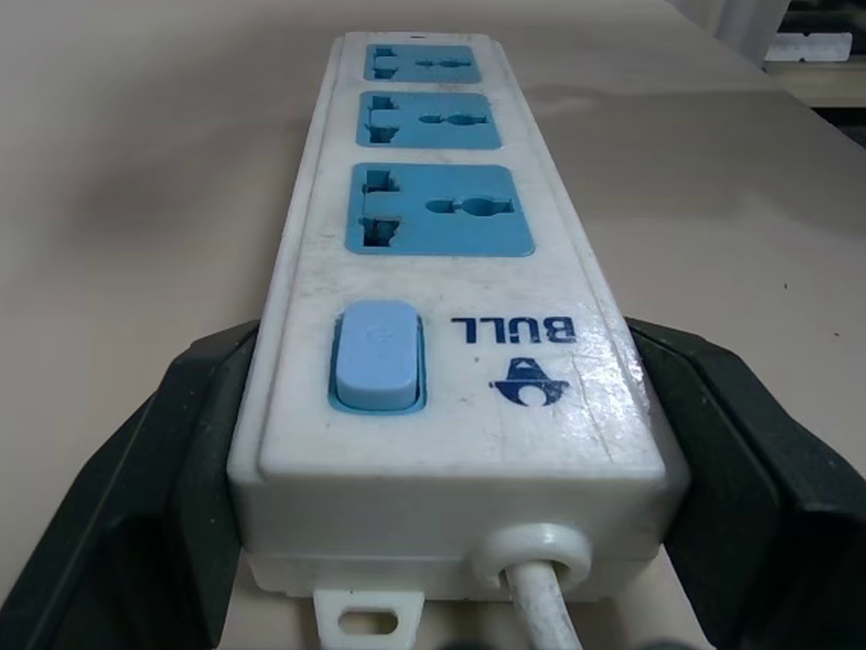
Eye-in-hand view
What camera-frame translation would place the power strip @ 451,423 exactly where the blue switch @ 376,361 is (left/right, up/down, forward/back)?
Left 0.4 inches; up 0.3 inches; forward 0.1 inches
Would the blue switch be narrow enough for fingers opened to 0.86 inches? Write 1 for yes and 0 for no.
1
